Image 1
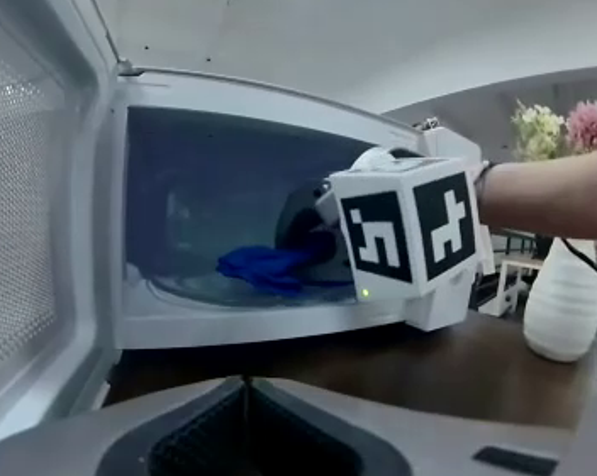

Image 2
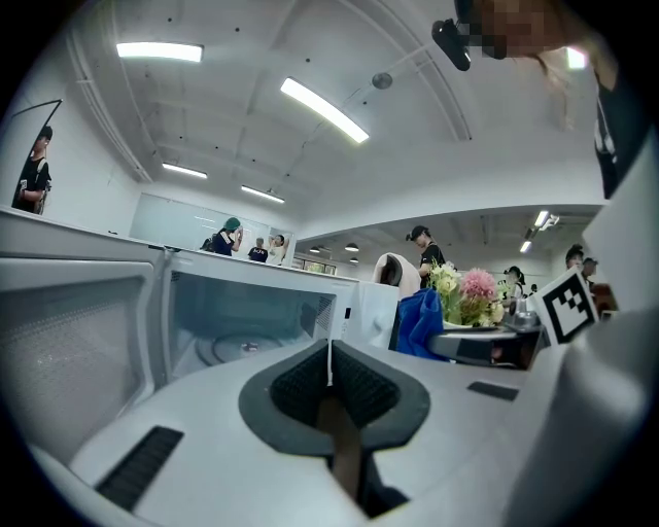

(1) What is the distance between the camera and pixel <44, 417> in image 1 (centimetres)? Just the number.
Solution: 5.8
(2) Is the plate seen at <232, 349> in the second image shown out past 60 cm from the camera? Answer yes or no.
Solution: no
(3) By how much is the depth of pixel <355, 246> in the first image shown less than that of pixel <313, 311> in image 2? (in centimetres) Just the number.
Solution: 21.2
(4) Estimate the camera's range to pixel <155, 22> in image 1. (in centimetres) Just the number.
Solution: 275.3
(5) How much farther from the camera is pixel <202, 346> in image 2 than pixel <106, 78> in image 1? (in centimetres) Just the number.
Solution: 14.3
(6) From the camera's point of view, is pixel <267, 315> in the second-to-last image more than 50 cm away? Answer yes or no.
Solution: no
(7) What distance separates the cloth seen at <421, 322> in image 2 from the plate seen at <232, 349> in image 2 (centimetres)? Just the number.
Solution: 38.6
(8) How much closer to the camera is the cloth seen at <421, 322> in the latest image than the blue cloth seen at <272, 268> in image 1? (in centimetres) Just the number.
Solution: 10.9
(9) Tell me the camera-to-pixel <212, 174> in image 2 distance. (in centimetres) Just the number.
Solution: 388.2
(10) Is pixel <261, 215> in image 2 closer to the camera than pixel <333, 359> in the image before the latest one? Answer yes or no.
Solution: no
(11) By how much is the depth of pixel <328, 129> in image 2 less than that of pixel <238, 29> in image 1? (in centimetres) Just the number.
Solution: 67.4
